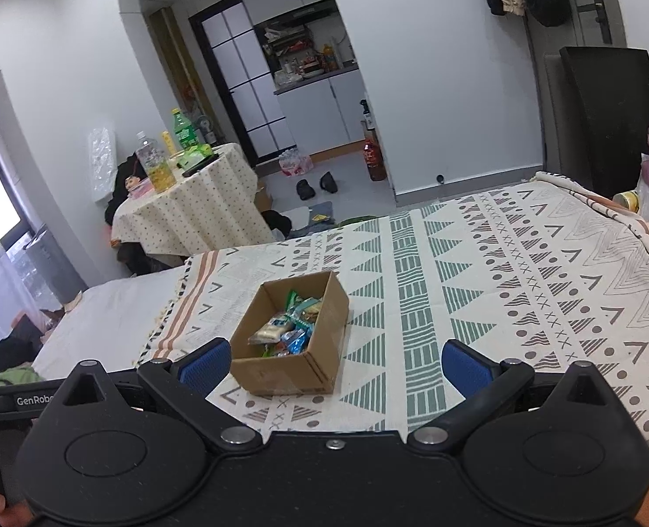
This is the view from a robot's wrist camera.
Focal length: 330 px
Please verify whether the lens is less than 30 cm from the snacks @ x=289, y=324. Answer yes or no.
no
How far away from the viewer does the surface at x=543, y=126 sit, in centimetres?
137.5 cm
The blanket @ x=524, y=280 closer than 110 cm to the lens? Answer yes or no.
yes
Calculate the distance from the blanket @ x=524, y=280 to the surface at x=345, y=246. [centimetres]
43.9 cm
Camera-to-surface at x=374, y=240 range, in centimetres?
78.9 cm
